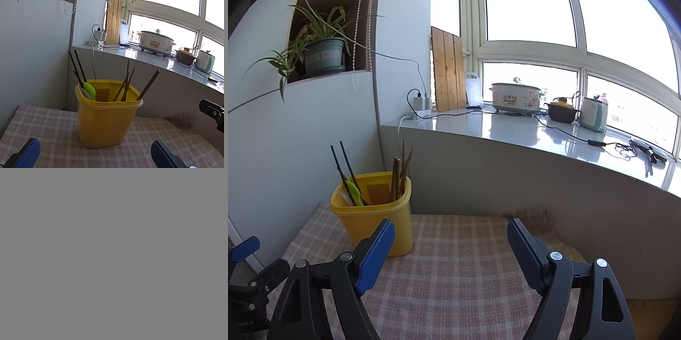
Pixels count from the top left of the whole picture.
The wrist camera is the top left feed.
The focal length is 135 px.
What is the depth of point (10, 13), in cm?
25.5
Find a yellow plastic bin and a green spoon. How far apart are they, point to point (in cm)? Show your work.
Yellow plastic bin: pixel (106, 121), depth ≈ 27.1 cm
Green spoon: pixel (90, 91), depth ≈ 29.8 cm
Gap in the image plane ≈ 7.3 cm
Depth gap = 29.8 - 27.1 = 2.7 cm
Total distance = sqrt(gap in the image plane^2 + depth gap^2) = sqrt(7.3^2 + 2.7^2) = 7.8 cm
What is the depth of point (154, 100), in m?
0.483
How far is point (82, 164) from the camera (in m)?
0.274
